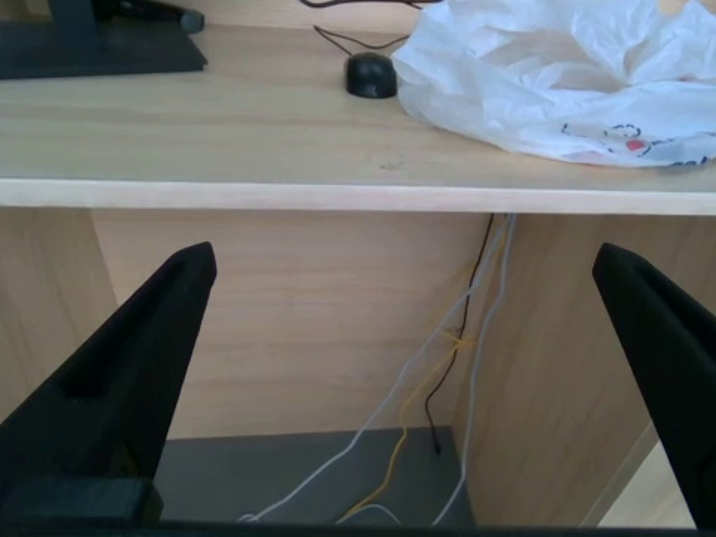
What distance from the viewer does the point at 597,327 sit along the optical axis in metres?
0.648

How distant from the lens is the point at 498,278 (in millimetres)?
928

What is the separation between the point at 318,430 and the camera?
1.249 meters

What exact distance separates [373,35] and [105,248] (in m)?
0.582

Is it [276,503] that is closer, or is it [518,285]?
[518,285]

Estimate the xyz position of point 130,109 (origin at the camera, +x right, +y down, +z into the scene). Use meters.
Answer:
(-0.192, -0.133, 0.417)

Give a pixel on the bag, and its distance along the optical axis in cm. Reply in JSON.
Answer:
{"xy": [597, 75], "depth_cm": 47.6}

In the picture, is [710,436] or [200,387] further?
[200,387]

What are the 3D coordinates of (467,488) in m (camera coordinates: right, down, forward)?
(0.256, 0.523, 1.136)

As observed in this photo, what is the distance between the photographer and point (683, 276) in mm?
502

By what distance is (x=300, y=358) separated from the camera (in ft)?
3.560

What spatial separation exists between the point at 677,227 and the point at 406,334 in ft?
2.061

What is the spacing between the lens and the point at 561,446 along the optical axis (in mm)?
738

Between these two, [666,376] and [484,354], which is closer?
[666,376]

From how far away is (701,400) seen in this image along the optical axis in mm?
87

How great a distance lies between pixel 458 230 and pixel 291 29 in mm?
438

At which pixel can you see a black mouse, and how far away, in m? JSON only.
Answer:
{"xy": [372, 75], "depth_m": 0.481}

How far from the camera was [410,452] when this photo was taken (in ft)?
3.905

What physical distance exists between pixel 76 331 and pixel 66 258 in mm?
120
